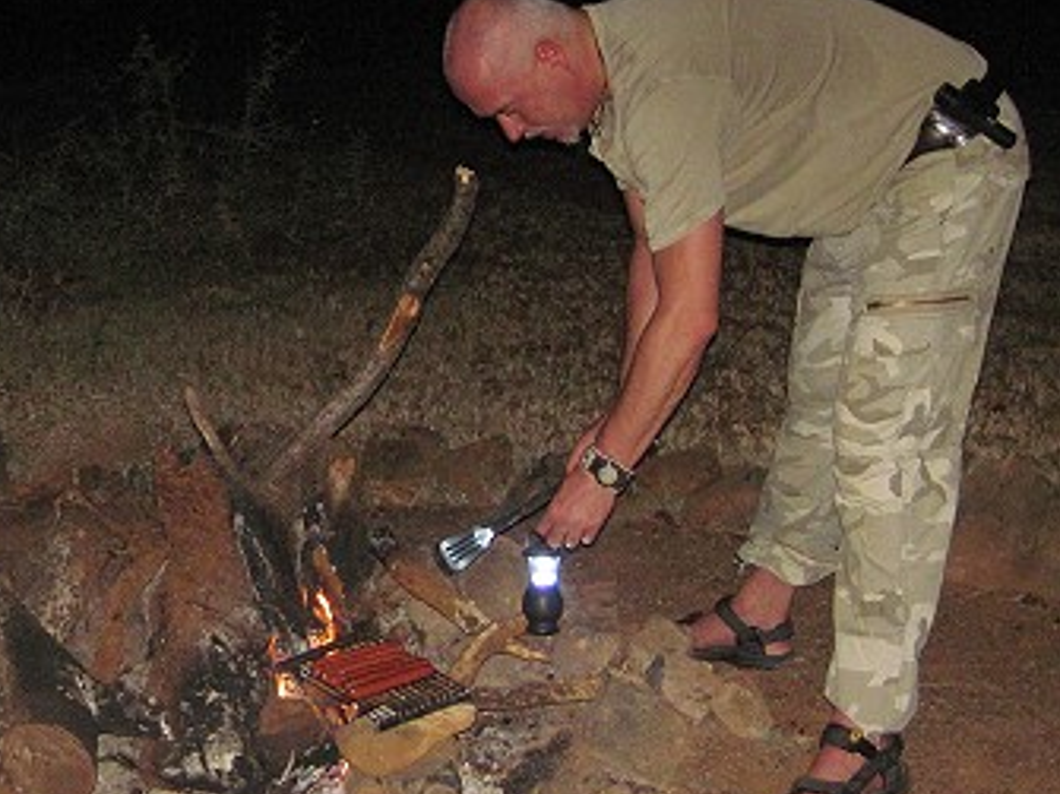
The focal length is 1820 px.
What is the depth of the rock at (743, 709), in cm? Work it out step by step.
Edge pixels: (711, 709), (770, 709)
Actual span ~ 12.9 cm
Apparent span = 770 - 711 = 59 px
Distance = focal length * actual span / apparent span = 1820 * 12.9 / 59 = 397.9 cm
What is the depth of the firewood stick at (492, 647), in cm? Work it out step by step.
Edge pixels: (450, 676), (538, 648)
Actual span ~ 19.4 cm
Apparent span = sqrt((538 - 450)**2 + (676 - 648)**2) = 92 px
Distance = focal length * actual span / apparent span = 1820 * 19.4 / 92 = 383.8 cm
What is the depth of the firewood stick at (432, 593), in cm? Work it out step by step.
Edge pixels: (392, 555), (481, 632)
Actual span ~ 26.0 cm
Apparent span = sqrt((481 - 392)**2 + (632 - 555)**2) = 118 px
Distance = focal length * actual span / apparent span = 1820 * 26.0 / 118 = 401.0 cm
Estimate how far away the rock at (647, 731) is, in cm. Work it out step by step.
Edge pixels: (589, 700), (685, 783)
Actual span ~ 26.2 cm
Apparent span = sqrt((685 - 589)**2 + (783 - 700)**2) = 127 px
Distance = focal length * actual span / apparent span = 1820 * 26.2 / 127 = 375.5 cm
